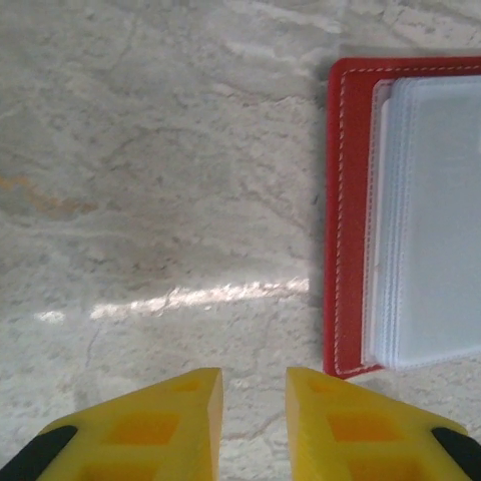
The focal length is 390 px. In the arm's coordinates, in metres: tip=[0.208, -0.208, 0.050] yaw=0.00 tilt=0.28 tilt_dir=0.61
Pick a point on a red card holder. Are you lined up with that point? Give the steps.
Red card holder: pixel (354, 80)
Spot straight below the gripper: (226, 315)
Gap right in the image ≈ 0.035 m
Gap up in the image ≈ 0.072 m
Image right, in the arm's axes = (cos(yaw), sin(yaw)) = (cos(0.00), sin(0.00)) = (1.000, 0.000)
Image up, in the arm's axes = (-sin(yaw), cos(yaw)) = (0.000, 1.000)
Move = gap right · image right + gap up · image up = 0.035 · (1.000, 0.000) + 0.072 · (0.000, 1.000) = (0.035, 0.072) m
Target = tip + move = (0.208, -0.208) + (0.035, 0.072) = (0.243, -0.136) m
Length of the move = √(0.035² + 0.072²) = 0.080 m
Lined up (within 0.02 m)? 0.080 ≥ 0.02, so no
